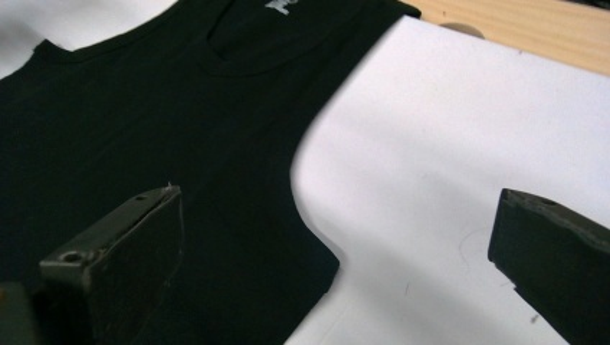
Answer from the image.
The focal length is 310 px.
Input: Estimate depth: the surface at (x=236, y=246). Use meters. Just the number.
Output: 0.180
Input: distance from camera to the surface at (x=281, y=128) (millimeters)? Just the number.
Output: 213
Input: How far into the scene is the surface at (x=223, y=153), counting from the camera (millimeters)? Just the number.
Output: 212
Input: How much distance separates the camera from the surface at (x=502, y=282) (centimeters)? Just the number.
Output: 15.2
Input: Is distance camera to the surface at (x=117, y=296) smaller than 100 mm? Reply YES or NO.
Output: YES
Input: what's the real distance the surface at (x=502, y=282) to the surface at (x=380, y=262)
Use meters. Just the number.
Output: 0.059
